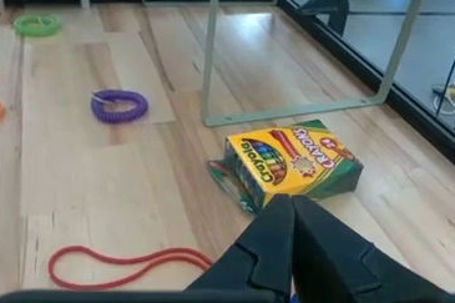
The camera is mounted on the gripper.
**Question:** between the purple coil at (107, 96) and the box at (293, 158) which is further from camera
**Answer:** purple coil

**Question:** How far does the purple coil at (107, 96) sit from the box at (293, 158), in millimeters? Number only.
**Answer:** 201

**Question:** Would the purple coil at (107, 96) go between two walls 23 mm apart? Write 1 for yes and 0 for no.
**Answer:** 0

